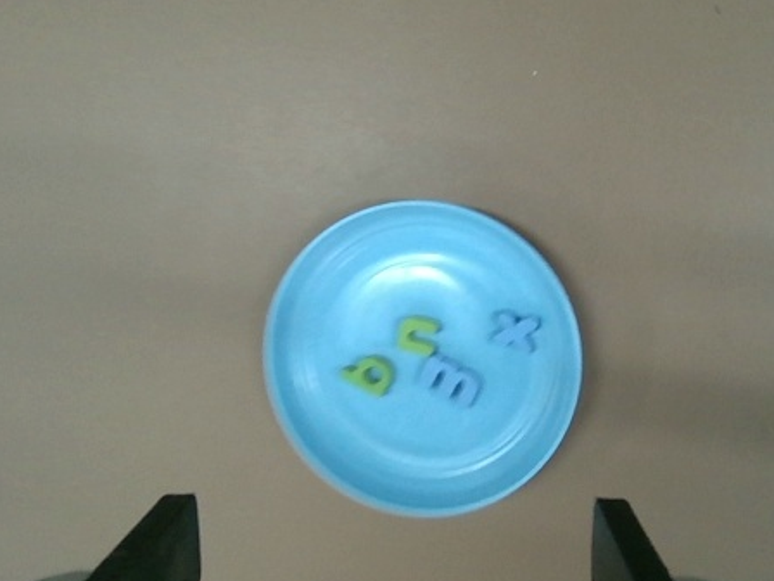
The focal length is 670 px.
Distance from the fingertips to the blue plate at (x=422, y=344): 26.5 centimeters.
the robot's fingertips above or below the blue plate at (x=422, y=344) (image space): Below.
